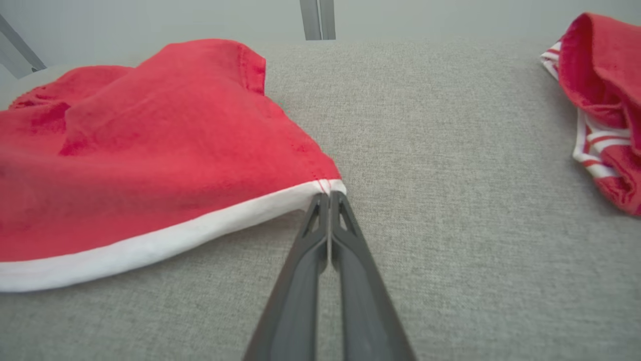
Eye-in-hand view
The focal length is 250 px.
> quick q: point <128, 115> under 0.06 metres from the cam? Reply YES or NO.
NO.
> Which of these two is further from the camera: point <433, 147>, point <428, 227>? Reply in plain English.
Comparing how far point <433, 147> and point <428, 227> are from the camera, the farther is point <433, 147>.
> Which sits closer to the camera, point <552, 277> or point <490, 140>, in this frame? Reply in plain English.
The nearer to the camera, of point <552, 277> and point <490, 140>, is point <552, 277>.
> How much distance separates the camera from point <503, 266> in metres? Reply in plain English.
Seen from the camera, point <503, 266> lies at a depth of 0.111 metres.
